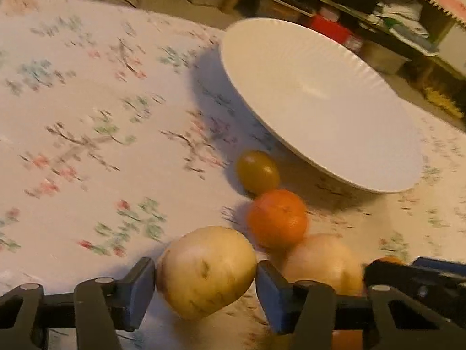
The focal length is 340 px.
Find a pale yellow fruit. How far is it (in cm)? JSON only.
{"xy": [207, 272], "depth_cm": 13.2}
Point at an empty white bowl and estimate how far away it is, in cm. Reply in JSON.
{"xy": [321, 113], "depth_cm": 31.5}
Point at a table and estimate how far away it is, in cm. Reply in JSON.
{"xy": [41, 149], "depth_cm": 20.5}
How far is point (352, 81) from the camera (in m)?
0.334
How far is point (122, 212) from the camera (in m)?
0.202
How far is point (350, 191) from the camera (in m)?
0.271
